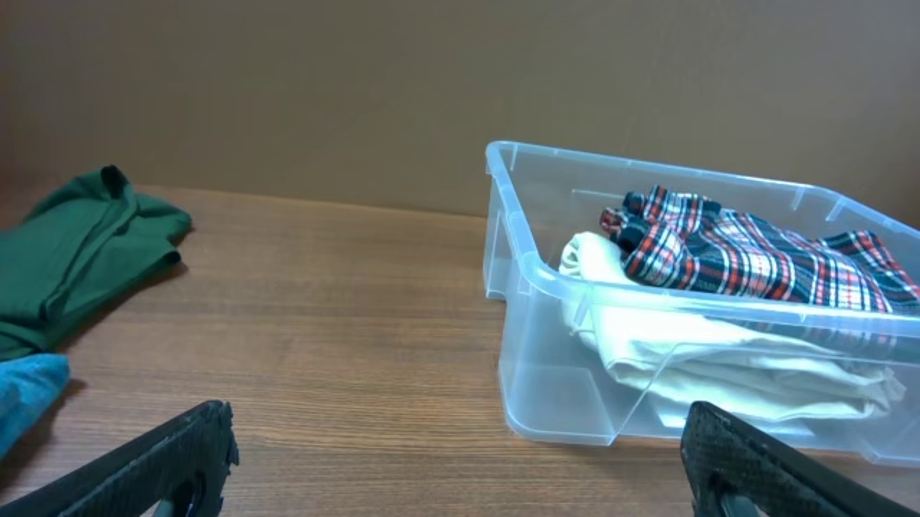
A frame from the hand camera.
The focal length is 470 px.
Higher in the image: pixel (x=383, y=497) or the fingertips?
The fingertips are higher in the image.
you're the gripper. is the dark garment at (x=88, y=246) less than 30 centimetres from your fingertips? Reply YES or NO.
NO
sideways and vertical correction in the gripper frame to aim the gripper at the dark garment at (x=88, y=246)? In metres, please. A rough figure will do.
It's 0.30 metres to the left and 0.08 metres down in the gripper's frame.
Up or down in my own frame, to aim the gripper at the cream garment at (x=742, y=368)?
The gripper should go down.
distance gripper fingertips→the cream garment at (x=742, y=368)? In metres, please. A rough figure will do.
0.23 metres in a straight line.
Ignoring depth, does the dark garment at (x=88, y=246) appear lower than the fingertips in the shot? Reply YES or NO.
NO.
